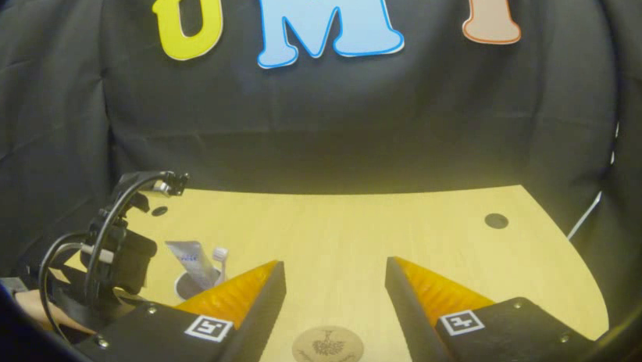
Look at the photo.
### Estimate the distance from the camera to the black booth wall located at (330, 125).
It's 593 mm away.

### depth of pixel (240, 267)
437 mm or so.

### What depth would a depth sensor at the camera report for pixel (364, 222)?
Around 531 mm.

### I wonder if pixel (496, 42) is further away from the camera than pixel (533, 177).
Nope

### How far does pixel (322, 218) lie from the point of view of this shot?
560 mm from the camera.

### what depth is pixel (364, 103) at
It's roughly 535 mm from the lens.

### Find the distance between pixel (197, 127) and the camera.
Maybe 708 mm.

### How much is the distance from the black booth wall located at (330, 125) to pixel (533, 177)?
roughly 559 mm

